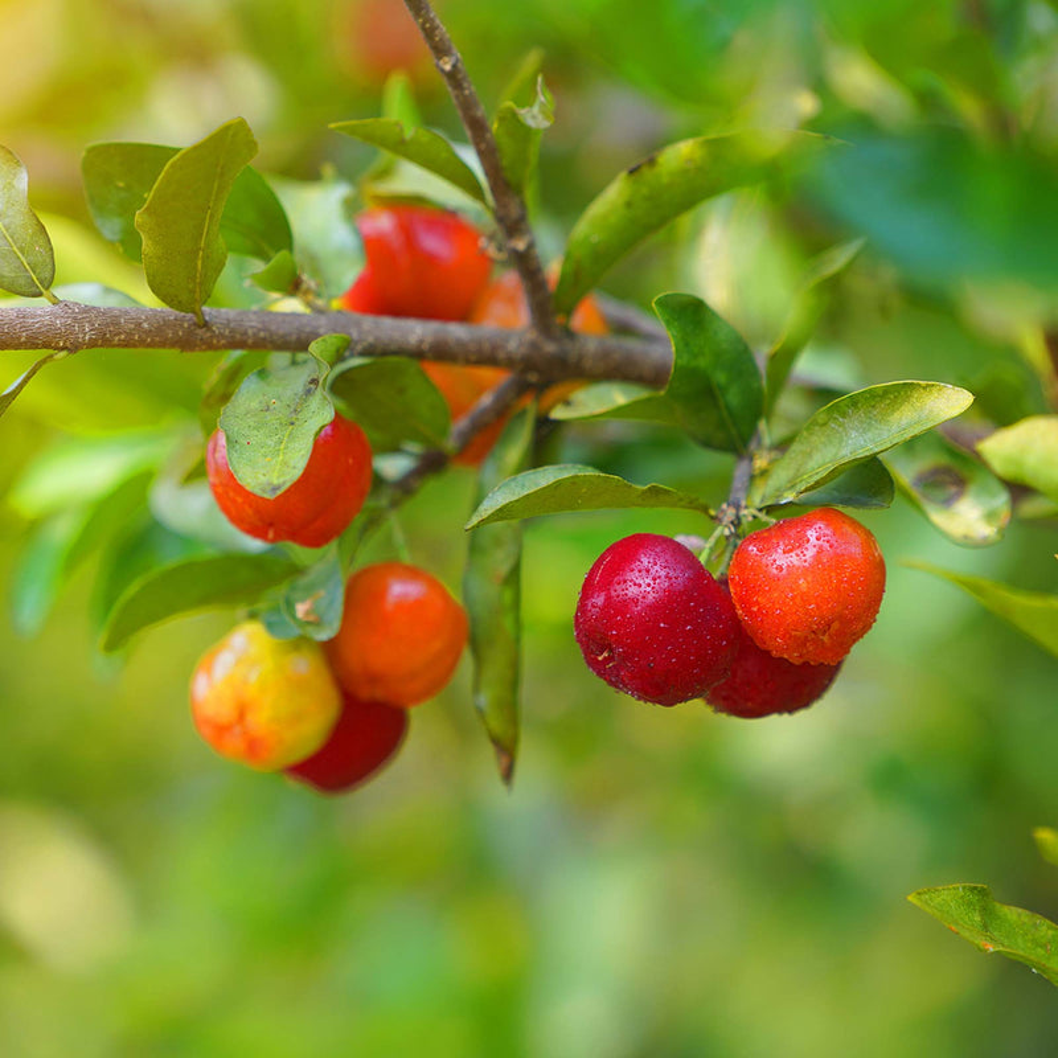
Q: Distance between the cherry cluster seen at x=733, y=614 and point x=1024, y=609 please
I need it in cm. Digits only.
A: 4.5
Q: How far apart are the red cherry seen at x=306, y=495 and the small new leaf seen at x=571, y=495 in real space, point to point? I need it in cm. Digits only.
A: 3.9
Q: Depth reading at the ripe red fruit seen at x=655, y=620? I need it in cm. Digits only.
A: 22.6
